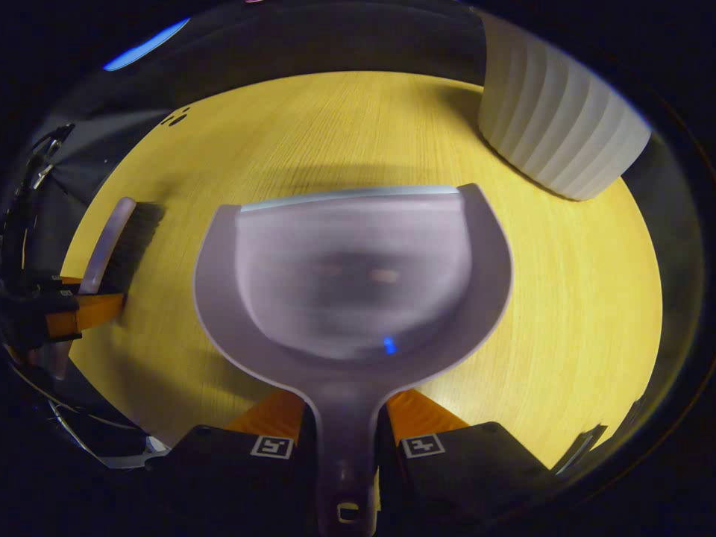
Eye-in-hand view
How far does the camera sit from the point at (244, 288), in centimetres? 15.8 cm.
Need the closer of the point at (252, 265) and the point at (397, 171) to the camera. The point at (252, 265).
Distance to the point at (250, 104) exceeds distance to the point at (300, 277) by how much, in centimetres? 9.4 cm.
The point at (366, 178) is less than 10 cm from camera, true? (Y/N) N.
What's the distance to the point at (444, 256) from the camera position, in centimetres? 16.0 cm.
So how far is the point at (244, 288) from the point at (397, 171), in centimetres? 16.9 cm.
